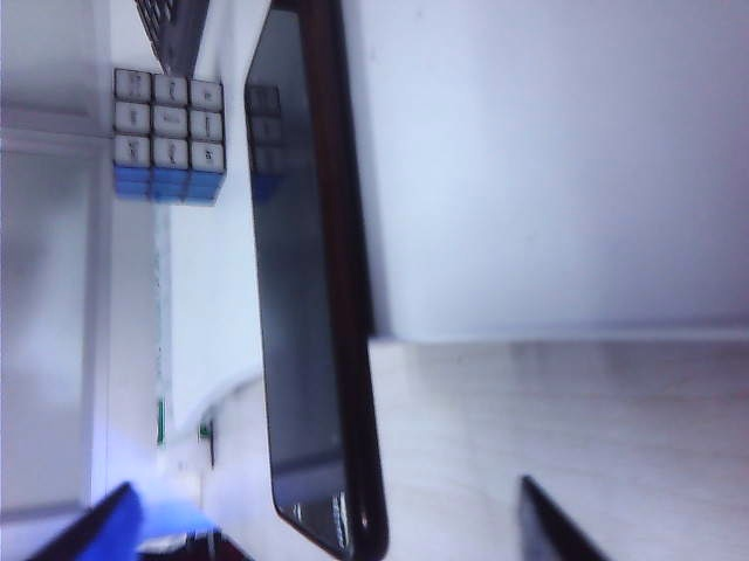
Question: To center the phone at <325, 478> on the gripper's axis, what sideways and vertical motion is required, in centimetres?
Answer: 0.4 to the left / 2.0 down

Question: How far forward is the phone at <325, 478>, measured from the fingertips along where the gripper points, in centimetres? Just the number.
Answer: 1.7

